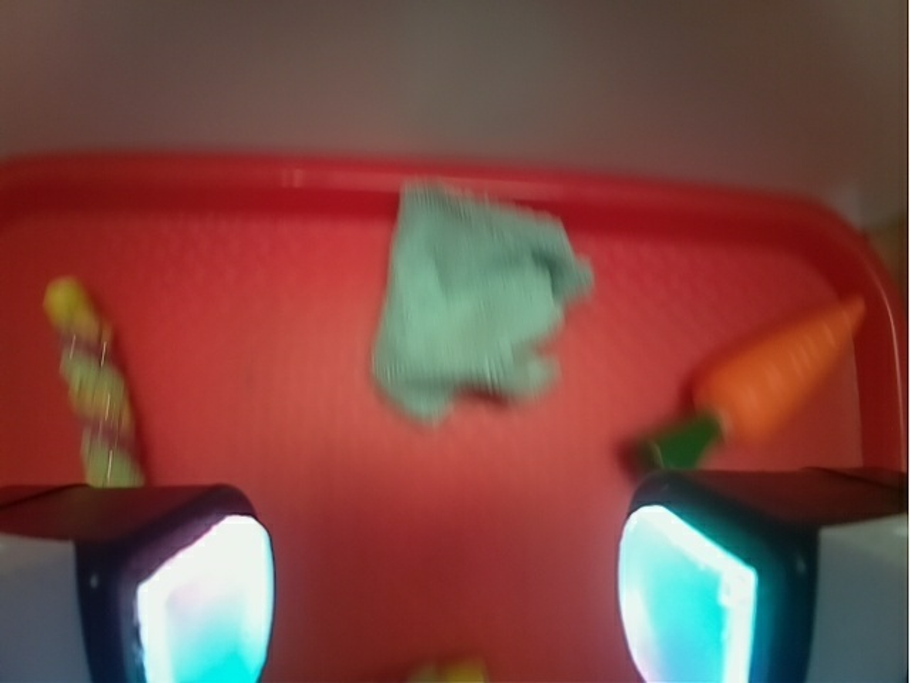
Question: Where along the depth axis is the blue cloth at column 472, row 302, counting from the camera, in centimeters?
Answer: Around 15.3 centimeters.

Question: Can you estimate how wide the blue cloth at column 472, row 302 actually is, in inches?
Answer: 2.3 inches wide.

